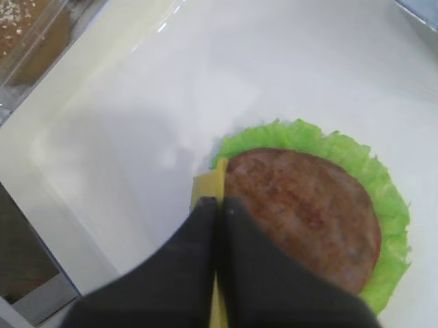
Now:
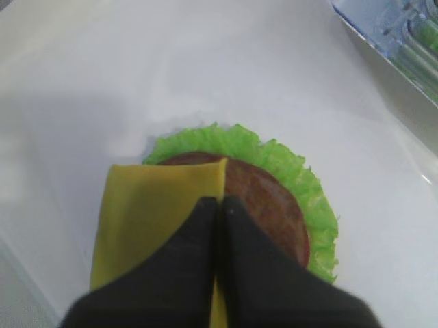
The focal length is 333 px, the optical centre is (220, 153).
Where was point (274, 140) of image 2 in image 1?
[337, 132]
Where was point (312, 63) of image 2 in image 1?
[371, 53]
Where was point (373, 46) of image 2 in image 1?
[434, 30]
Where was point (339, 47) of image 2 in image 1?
[398, 34]
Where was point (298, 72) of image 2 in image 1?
[357, 62]
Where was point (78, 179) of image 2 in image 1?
[154, 179]
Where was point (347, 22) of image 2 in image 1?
[405, 9]
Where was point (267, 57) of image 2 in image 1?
[323, 51]
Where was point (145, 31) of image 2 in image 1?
[204, 40]
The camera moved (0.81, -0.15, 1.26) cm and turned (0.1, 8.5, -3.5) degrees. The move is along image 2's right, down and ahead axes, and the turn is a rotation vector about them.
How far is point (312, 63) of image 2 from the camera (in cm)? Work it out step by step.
In image 1: (371, 53)
Lens distortion: small
Corrected for the turn = (371, 53) rotated by (-0.1, -8.5, 3.5) degrees = (320, 66)
Shift in x = 320 − 312 = 8 px, too small to triangulate
Estimated depth ≈ 20.1 cm
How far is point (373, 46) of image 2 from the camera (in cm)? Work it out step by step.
In image 1: (434, 30)
Lens distortion: small
Corrected for the turn = (434, 30) rotated by (-0.1, -8.5, 3.5) degrees = (376, 51)
Shift in y = 51 − 46 = 5 px, too small to triangulate
Estimated depth ≈ 18.2 cm
